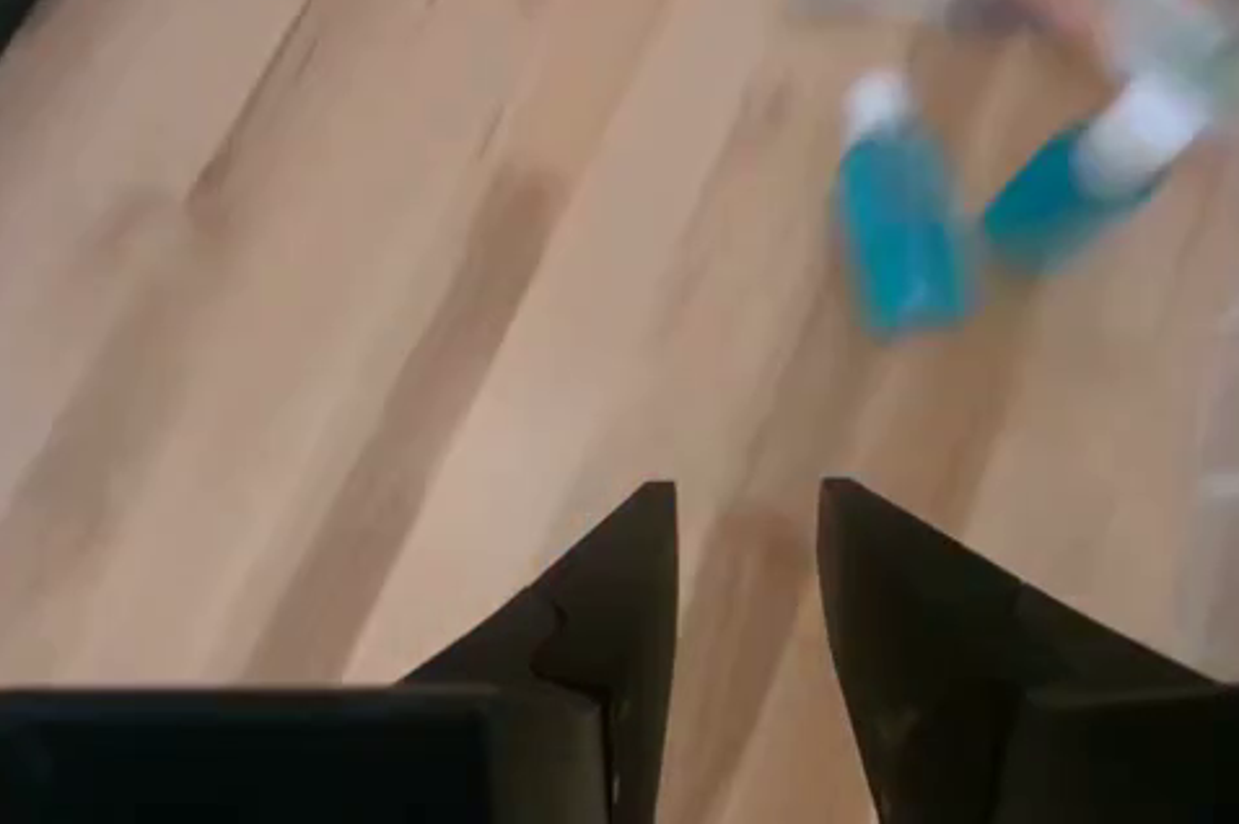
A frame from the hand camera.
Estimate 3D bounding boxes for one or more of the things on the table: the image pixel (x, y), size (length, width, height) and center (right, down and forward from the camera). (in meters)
- blue bottle: [1092, 177]; [0.031, 0.028, 0.089]; [0.147, -0.069, 0.256] m
- blue bottle: [905, 239]; [0.093, 0.041, 0.020]; [0.099, -0.074, 0.294] m

